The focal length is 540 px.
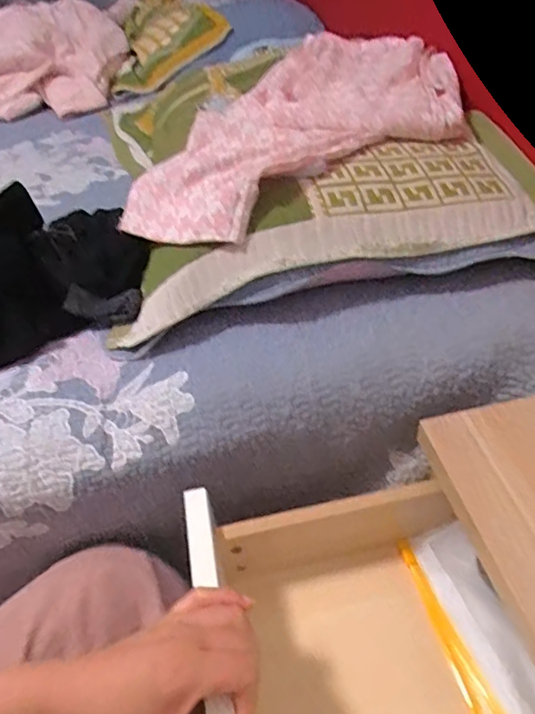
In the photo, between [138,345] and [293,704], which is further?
[138,345]

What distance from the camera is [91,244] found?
57.6cm

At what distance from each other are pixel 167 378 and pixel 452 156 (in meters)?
0.36

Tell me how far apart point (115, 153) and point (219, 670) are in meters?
0.87

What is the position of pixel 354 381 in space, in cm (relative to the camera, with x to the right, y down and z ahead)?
(7.6, 2.2, 47.5)

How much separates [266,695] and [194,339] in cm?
30.3

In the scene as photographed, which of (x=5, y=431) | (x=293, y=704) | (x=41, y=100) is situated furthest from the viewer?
(x=41, y=100)

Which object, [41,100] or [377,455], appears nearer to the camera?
[377,455]

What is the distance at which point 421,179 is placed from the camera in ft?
1.71

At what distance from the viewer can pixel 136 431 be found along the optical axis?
47.4 cm

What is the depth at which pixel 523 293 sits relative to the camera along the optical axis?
50.5 cm

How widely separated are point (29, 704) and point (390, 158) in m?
0.53

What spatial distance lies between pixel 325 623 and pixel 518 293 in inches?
13.49

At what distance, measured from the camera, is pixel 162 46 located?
1092 mm

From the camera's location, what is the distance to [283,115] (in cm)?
59.0

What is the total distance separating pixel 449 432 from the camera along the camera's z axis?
0.44 m

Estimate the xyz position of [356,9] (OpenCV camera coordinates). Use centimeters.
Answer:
(31.1, -121.7, 189.8)

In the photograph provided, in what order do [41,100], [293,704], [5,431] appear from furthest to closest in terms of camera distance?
[41,100] → [5,431] → [293,704]

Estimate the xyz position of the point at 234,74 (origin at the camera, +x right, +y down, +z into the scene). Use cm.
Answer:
(-4.9, -41.6, 80.0)

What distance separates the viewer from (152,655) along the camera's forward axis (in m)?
0.33

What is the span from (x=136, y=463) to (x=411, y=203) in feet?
1.13

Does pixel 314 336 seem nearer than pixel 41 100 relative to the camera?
Yes

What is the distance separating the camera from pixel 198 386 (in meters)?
0.48
